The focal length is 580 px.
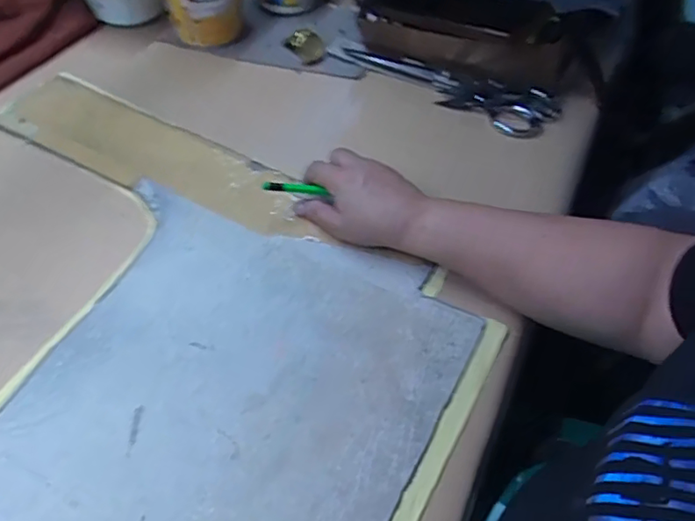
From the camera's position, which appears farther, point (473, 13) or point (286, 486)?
point (473, 13)

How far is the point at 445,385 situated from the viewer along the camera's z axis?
1.341ft

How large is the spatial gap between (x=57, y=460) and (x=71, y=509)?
0.107ft

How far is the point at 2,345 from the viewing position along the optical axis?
16.65 inches

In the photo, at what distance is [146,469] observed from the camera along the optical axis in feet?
1.220

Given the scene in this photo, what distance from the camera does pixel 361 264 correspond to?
0.475 meters

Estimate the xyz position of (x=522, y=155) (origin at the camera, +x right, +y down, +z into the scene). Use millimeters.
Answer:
(183, -110, 609)

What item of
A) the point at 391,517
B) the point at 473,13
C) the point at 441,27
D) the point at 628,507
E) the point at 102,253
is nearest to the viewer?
the point at 628,507

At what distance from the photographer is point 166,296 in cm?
44.8

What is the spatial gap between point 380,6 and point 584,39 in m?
0.217

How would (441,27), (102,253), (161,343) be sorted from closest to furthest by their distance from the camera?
1. (161,343)
2. (102,253)
3. (441,27)

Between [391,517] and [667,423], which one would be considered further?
[391,517]

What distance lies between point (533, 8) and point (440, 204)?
0.902ft

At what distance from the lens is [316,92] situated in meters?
0.623

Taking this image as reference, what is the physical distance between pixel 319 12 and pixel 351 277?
390mm

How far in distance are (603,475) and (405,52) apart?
1.649ft

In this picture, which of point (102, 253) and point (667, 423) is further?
point (102, 253)

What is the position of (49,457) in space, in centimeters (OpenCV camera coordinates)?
(-19.1, 12.6, 37.3)

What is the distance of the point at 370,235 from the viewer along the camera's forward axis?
1.552 feet

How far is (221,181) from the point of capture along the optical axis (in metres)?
0.514

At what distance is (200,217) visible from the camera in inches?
19.74

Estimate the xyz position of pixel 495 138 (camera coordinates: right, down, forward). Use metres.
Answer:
(0.150, -0.124, 0.589)

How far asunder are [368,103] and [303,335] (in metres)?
0.283
